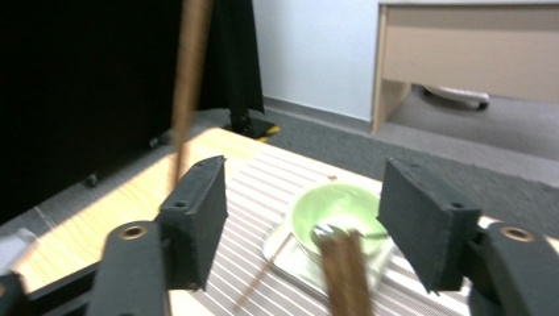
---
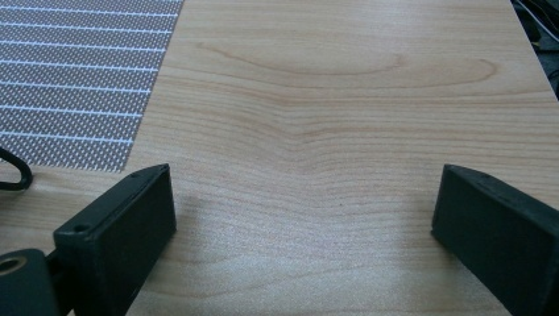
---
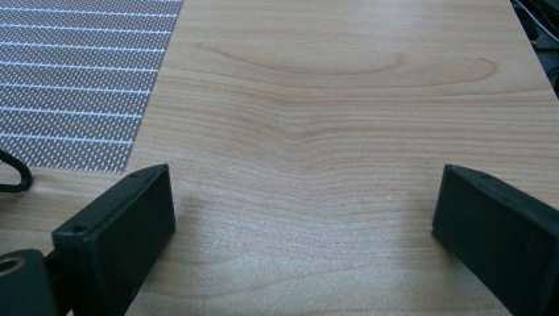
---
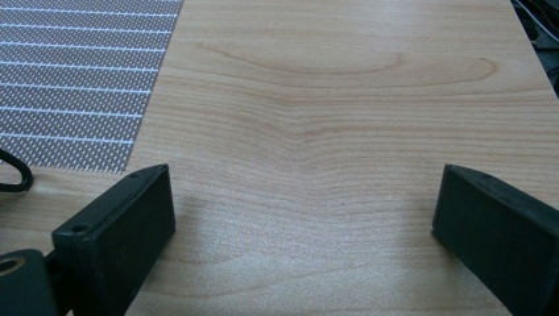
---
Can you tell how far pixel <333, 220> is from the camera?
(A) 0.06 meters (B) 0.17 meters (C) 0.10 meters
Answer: C
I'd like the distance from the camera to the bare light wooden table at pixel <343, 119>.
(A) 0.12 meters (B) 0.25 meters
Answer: A
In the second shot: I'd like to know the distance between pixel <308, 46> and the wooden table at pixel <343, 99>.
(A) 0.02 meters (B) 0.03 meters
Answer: B
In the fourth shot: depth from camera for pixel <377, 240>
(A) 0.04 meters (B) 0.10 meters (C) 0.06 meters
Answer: B
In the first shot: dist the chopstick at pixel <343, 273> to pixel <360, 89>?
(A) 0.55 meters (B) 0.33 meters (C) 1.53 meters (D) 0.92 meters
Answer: C
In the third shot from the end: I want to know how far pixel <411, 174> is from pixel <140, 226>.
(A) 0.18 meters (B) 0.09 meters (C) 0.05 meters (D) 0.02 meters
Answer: B
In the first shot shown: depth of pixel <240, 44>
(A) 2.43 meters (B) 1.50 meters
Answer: B
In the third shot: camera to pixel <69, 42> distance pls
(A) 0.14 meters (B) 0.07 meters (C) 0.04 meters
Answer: A
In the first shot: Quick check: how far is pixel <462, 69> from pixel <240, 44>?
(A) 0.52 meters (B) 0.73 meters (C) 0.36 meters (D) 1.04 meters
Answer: D
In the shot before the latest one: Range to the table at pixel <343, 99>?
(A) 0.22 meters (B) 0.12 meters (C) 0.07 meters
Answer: B
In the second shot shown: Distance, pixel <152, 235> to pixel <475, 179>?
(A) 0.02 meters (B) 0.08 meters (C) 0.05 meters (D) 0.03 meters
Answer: B
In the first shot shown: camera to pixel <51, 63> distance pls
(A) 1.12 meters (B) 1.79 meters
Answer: A
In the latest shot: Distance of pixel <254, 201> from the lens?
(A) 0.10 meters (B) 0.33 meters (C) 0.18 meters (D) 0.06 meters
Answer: A
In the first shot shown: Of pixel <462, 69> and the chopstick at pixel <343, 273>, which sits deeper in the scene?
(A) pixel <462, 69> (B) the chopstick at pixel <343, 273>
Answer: A
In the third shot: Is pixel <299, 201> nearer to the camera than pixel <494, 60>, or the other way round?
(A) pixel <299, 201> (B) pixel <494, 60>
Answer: A
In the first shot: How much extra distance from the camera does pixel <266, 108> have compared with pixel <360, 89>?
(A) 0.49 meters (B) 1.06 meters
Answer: A
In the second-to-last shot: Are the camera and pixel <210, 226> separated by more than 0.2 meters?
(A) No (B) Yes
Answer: A
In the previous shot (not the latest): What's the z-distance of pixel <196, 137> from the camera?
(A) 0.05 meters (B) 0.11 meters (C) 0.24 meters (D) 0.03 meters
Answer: B
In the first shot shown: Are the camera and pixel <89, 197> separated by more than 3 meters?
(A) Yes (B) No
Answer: B
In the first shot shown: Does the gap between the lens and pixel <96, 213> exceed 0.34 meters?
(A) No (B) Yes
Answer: B
